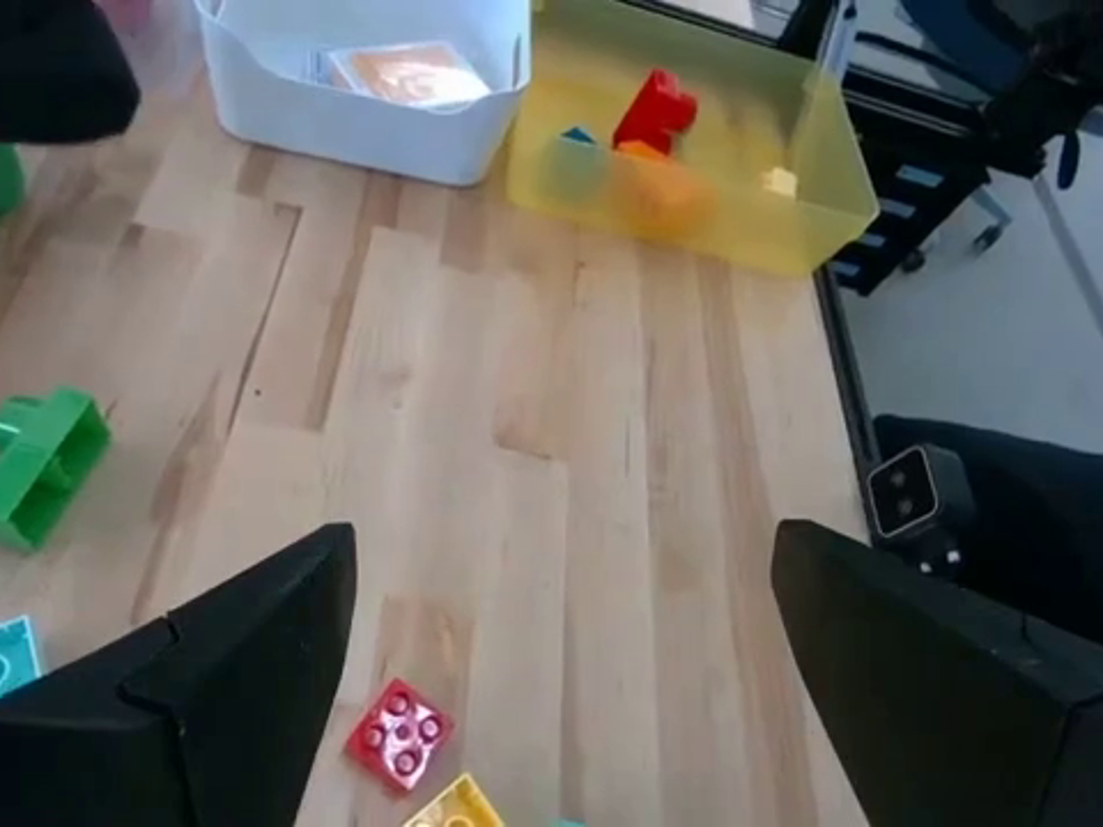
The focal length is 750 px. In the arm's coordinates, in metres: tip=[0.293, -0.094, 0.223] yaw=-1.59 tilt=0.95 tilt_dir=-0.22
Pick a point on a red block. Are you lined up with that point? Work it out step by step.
Red block: pixel (394, 743)
Spot straight below the gripper: (380, 768)
Gap right in the picture ≈ 0.005 m
Gap up in the picture ≈ 0.009 m
Picture right, in the arm's axes = (cos(yaw), sin(yaw)) = (cos(-1.59), sin(-1.59)) = (-0.019, -1.000)
Picture up, in the arm's axes = (-sin(yaw), cos(yaw)) = (1.000, -0.019)
Move = gap right * picture right + gap up * picture up = 0.005 * (-0.019, -1.000) + 0.009 * (1.000, -0.019) = (0.009, -0.005) m
Target = tip + move = (0.293, -0.094) + (0.009, -0.005) = (0.302, -0.099) m
Length of the move = sqrt(0.009^2 + (-0.005)^2) = 0.010 m
Lined up (within 0.02 m)? 0.010 < 0.02, so yes
